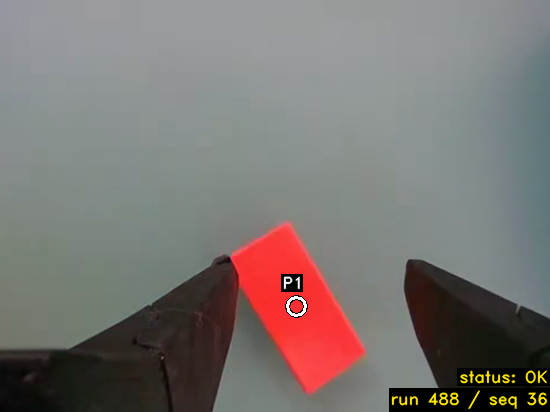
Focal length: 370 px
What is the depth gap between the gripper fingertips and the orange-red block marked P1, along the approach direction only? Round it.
2 cm
